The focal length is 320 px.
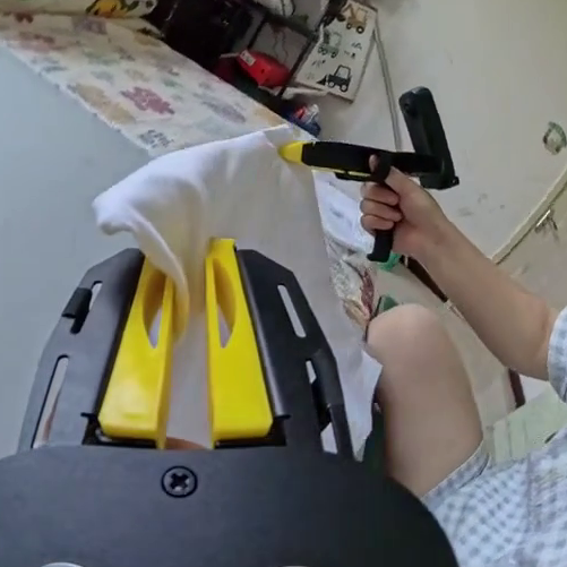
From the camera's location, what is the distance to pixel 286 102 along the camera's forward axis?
1.841 metres

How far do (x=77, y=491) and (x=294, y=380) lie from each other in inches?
2.10

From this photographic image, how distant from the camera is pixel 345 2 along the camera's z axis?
1.396 m

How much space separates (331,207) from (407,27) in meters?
1.861

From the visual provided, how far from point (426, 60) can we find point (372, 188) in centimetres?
212.0

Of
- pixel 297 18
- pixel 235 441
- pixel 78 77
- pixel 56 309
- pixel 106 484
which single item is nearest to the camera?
pixel 106 484

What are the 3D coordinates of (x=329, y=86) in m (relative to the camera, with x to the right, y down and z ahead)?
(0.380, -1.266, 1.879)

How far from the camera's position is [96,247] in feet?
0.962

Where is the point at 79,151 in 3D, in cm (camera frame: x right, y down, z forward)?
(-28.4, -18.7, 36.0)

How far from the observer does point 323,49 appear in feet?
5.501

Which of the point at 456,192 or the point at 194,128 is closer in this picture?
the point at 194,128

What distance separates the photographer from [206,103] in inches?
32.93

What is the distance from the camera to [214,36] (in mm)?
1562

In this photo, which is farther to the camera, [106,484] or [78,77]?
[78,77]

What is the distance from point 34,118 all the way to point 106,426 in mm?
516

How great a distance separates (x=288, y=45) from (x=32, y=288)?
2.342 meters

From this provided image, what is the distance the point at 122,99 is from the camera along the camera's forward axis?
56.4 centimetres

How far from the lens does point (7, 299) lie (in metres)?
0.198

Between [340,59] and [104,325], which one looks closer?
[104,325]

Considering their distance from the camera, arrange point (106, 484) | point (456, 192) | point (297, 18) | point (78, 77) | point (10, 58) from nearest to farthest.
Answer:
point (106, 484)
point (10, 58)
point (78, 77)
point (297, 18)
point (456, 192)

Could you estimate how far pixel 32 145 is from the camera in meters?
0.304

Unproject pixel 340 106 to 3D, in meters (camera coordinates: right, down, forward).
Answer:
(0.453, -1.179, 2.007)

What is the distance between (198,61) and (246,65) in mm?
298
